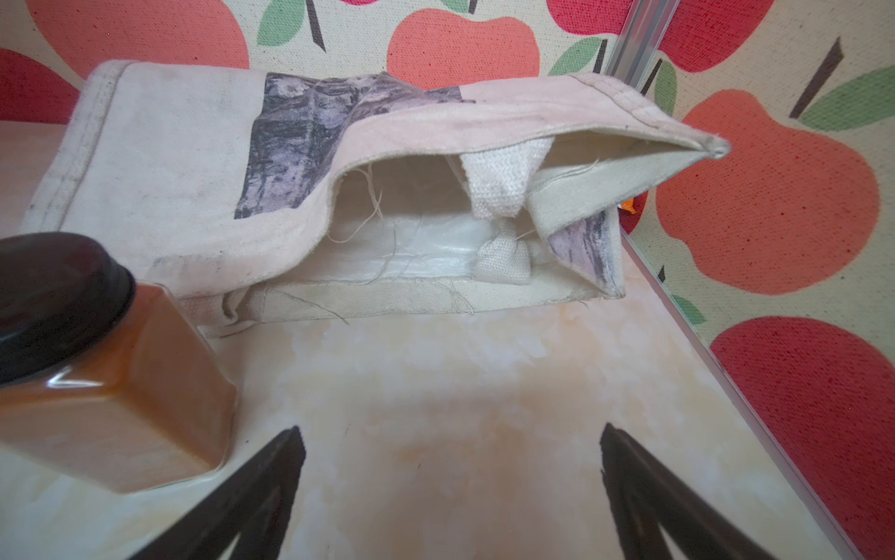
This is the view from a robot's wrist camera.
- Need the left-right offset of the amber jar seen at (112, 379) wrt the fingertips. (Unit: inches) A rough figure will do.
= left: 4
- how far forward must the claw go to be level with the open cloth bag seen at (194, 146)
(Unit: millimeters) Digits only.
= 164
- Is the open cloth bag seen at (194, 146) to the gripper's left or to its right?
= left
